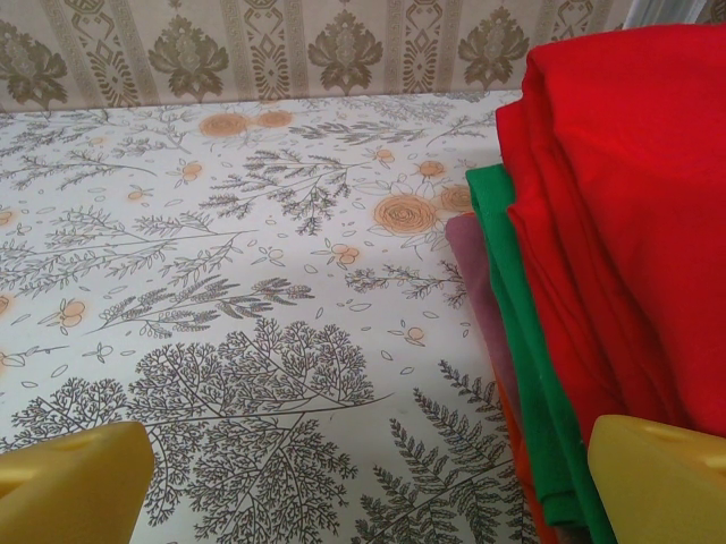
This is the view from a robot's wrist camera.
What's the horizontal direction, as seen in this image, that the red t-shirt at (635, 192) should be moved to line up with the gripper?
left
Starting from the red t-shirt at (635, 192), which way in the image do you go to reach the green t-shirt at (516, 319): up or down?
down
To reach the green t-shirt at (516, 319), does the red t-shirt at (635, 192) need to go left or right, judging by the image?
left
